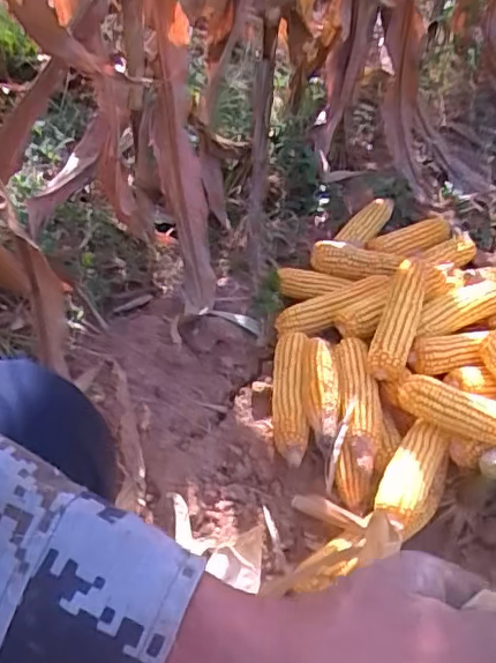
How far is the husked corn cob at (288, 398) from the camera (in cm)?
93.1
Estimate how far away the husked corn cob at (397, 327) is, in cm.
93.6
